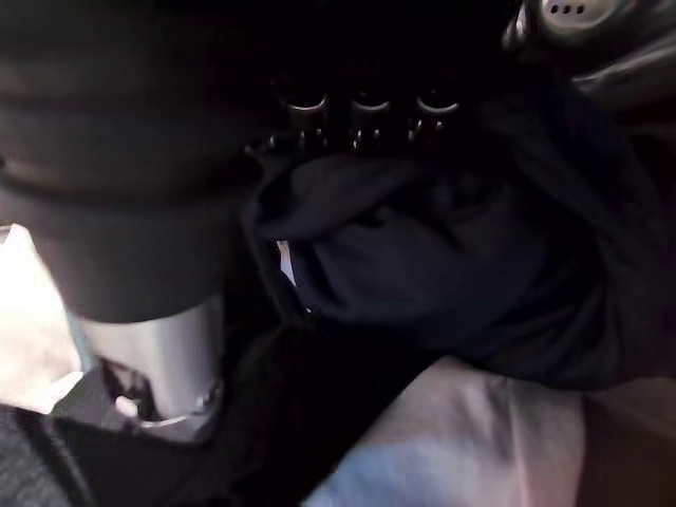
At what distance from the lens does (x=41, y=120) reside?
0.187ft

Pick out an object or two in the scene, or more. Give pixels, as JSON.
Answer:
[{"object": "pale cloth", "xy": [464, 445]}]

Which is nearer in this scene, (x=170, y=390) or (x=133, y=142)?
(x=133, y=142)

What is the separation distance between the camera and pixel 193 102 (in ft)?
0.202

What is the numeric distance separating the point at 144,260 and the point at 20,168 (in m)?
0.028

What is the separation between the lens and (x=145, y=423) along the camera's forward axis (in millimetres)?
102

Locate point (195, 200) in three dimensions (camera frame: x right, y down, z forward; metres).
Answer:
(-0.028, -0.015, 0.073)

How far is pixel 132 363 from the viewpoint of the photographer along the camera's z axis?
0.094 m

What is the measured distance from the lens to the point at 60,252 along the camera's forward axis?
74mm

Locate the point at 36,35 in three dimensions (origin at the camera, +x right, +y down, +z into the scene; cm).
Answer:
(-4.2, -3.4, 4.8)

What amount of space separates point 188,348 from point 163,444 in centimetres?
3.3

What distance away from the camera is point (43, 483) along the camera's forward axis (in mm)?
84

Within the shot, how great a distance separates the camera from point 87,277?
0.256 ft

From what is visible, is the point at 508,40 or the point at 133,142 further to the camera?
the point at 508,40

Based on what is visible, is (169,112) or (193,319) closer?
(169,112)

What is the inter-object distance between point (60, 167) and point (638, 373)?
7.48 inches

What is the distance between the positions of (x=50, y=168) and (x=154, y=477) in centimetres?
8.5

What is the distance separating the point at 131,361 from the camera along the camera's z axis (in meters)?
0.093
